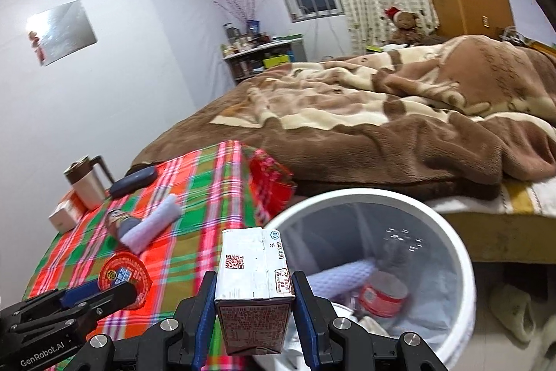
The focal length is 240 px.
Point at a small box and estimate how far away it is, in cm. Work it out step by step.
Location: (253, 298)
Edges: (215, 293), (292, 289)
Apparent size = √((292 - 215)² + (293 - 289)²) = 77 px
Physical size ≈ 3.5 cm
Depth = focal length × physical size / apparent size = 240 × 3.5 / 77 = 10.9 cm
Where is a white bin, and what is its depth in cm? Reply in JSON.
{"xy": [334, 224], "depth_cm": 30.7}
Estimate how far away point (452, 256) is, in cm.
17.8
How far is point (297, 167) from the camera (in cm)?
49.7
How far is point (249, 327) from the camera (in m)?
0.12
